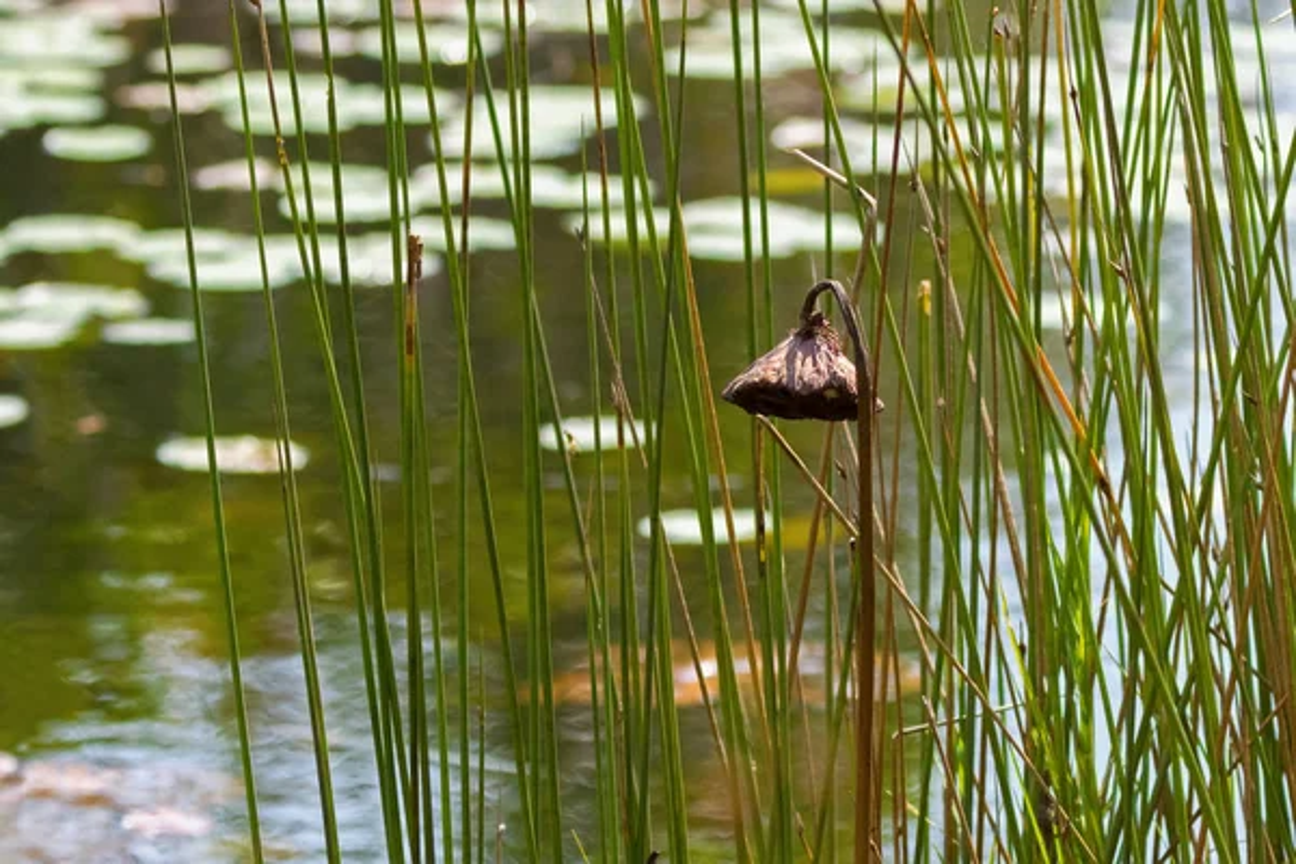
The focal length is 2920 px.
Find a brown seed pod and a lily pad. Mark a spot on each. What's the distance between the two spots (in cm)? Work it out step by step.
Brown seed pod: pixel (800, 376), depth ≈ 148.4 cm
Lily pad: pixel (729, 227), depth ≈ 301.3 cm
Gap in the image plane ≈ 18.3 cm
Depth gap = 301.3 - 148.4 = 152.9 cm
Straight-line distance = √(gap in the image plane² + depth gap²) = √(18.3² + 152.9²) = 154.0 cm
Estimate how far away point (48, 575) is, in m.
2.396
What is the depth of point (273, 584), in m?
2.388
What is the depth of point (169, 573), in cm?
240.8
